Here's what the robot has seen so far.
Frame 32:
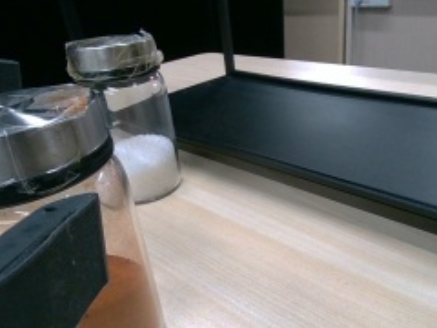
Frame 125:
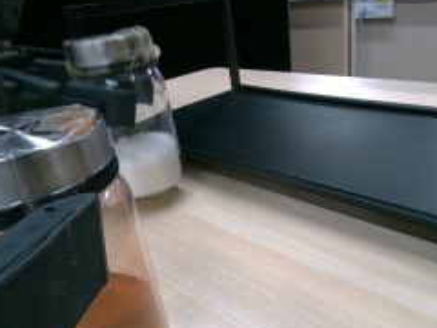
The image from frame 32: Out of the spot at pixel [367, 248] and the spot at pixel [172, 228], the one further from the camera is the spot at pixel [172, 228].
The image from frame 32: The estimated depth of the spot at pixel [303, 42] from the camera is 72 inches.
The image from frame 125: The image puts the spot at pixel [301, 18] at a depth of 71 inches.
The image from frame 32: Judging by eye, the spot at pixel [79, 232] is 3 inches from the camera.
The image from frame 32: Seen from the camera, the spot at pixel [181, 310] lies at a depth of 7 inches.
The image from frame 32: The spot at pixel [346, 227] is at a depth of 9 inches.
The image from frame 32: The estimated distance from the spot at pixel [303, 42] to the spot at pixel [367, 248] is 70 inches.
